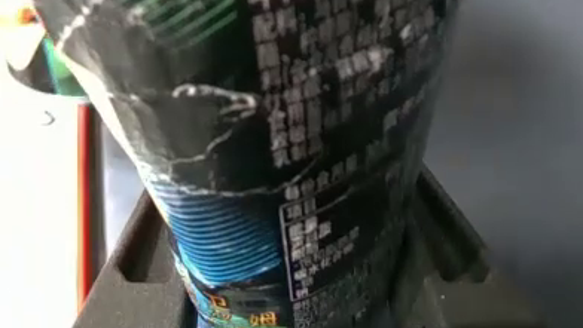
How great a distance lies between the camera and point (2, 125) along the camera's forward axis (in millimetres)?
496

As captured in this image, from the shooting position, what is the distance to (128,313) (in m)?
0.08

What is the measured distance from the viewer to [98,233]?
21.2 cm

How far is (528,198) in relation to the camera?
227 millimetres

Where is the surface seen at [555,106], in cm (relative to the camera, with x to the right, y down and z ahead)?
(13.6, -3.0, 26.1)

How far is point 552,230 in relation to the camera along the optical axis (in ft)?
0.71

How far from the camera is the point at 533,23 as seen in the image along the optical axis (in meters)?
0.30

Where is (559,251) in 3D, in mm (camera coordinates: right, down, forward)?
(111, 36, 211)

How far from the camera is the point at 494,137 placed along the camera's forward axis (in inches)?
9.78

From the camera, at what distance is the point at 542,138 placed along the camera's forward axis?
9.75 inches

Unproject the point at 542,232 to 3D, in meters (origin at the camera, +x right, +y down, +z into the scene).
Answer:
(0.106, 0.029, 0.217)

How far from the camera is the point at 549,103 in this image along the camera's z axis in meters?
0.26
